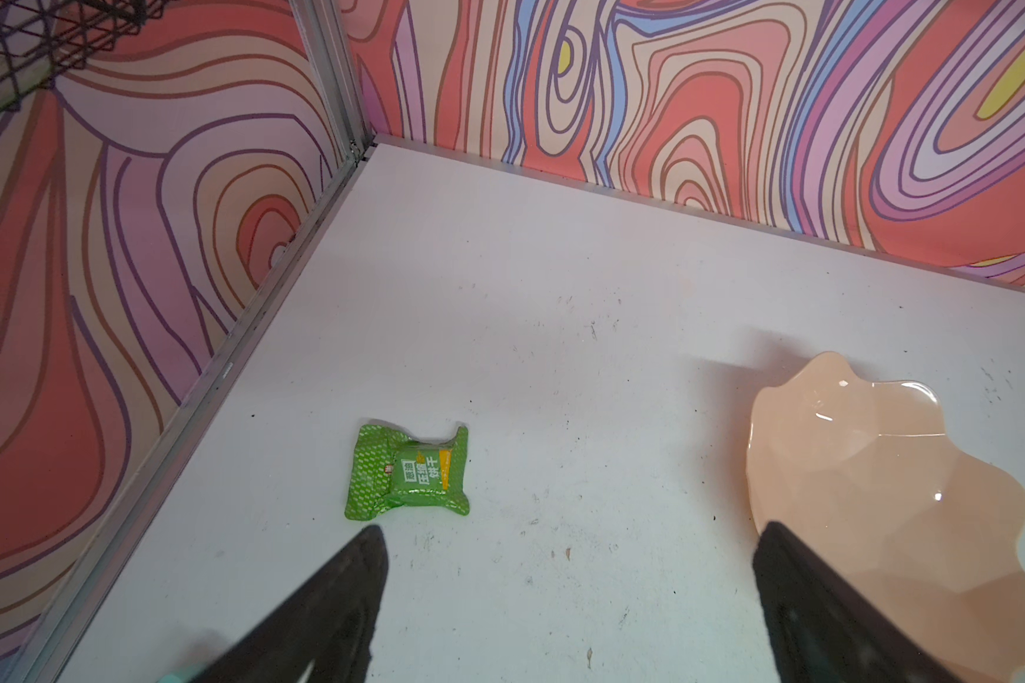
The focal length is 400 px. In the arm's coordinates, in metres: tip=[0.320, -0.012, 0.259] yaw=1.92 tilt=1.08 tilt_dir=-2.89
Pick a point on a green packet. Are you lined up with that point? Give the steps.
Green packet: at (406, 471)
Where the gripper would land if lowered straight down: (505, 600)
Gap right in the image ~ -0.084 m
Gap up in the image ~ 0.079 m
Image right, in the arm's axes = (cos(yaw), sin(yaw)) = (cos(1.92), sin(1.92)) = (-0.342, 0.940)
Image up, in the arm's axes = (-sin(yaw), cos(yaw)) = (-0.940, -0.342)
Move = gap right * image right + gap up * image up = -0.084 * (-0.342, 0.940) + 0.079 * (-0.940, -0.342) = (-0.046, -0.106) m
Target = tip + move = (0.320, -0.012) + (-0.046, -0.106) = (0.274, -0.118) m
Length of the move = sqrt((-0.046)**2 + (-0.106)**2) = 0.116 m
Lined up (within 0.02 m)? 0.116 >= 0.02, so no
